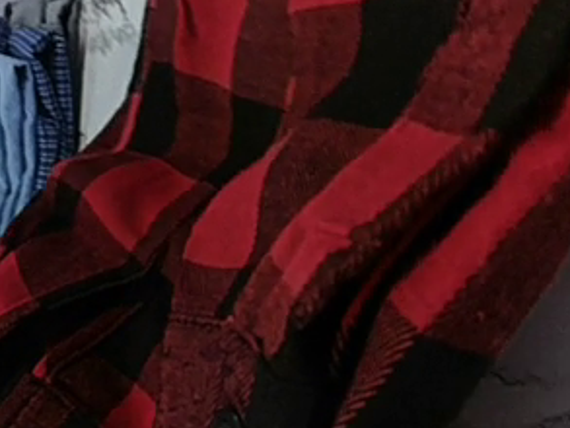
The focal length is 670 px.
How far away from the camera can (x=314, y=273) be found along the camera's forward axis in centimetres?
9.9

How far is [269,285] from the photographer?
0.11 m

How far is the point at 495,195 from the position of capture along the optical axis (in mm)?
96

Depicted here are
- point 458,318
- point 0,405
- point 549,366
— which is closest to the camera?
point 458,318

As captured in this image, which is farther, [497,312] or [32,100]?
[32,100]

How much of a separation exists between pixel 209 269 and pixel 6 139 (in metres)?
0.32

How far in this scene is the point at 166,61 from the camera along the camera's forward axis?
0.25m

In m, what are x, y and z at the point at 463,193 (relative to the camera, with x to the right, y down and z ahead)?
(0.027, -0.003, 0.100)

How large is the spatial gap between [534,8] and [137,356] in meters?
0.16

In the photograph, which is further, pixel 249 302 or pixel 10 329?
pixel 10 329

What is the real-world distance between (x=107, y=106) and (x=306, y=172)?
26.9 centimetres

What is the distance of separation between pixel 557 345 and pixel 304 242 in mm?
65

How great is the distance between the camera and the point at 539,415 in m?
0.13

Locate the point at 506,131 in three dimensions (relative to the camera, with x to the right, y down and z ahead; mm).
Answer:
(33, -12, 97)

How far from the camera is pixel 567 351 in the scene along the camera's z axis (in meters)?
0.13

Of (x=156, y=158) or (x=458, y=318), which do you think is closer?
(x=458, y=318)

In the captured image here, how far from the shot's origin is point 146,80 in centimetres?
26.5

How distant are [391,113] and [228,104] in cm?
9.7

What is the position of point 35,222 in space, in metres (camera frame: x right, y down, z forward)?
(-0.092, 0.004, 0.238)

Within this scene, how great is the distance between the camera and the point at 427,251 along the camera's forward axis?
0.10m

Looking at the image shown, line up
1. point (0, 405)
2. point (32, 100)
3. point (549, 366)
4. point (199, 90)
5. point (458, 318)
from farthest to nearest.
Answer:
point (32, 100), point (199, 90), point (0, 405), point (549, 366), point (458, 318)

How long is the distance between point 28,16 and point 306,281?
1.562ft

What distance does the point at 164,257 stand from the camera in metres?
0.22
